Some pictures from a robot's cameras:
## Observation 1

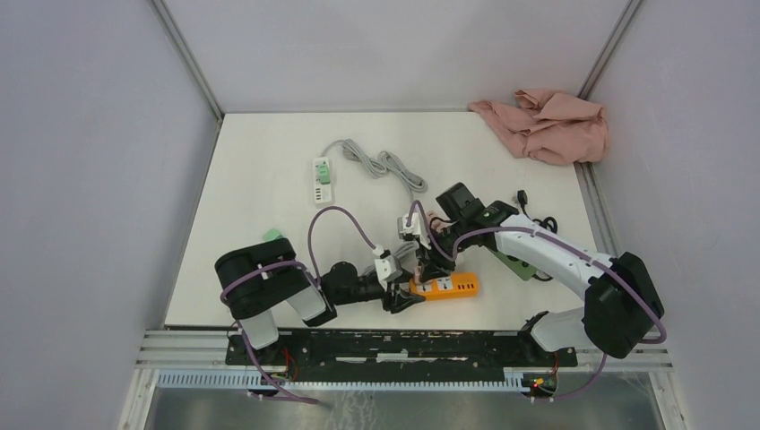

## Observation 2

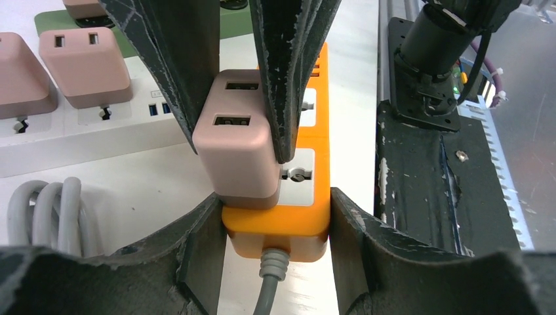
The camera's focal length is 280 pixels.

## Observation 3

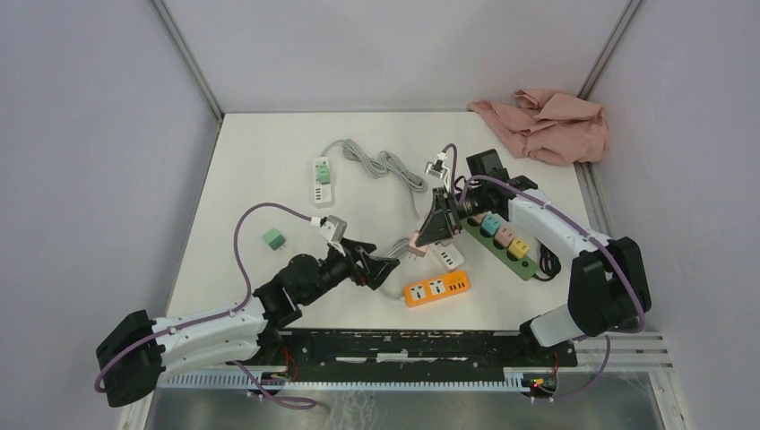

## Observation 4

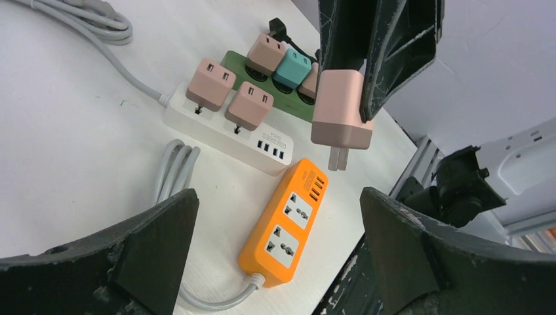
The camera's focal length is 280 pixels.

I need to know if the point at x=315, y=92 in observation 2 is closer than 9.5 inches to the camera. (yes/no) Yes
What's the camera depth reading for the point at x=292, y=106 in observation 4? About 17.4 inches
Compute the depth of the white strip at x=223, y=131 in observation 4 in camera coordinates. About 12.7 inches
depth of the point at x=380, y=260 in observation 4 About 4.7 inches
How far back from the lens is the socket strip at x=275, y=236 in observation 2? About 4.7 inches
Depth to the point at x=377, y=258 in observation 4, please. About 4.9 inches
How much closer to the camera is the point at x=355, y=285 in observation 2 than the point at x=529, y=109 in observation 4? 19.1 inches
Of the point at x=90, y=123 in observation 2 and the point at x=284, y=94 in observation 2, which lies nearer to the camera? The point at x=284, y=94 in observation 2
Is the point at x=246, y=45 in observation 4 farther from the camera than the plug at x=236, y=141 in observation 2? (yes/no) Yes
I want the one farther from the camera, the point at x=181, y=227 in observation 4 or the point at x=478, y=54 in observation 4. The point at x=478, y=54 in observation 4
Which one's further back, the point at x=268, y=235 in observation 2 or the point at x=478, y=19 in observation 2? The point at x=478, y=19 in observation 2
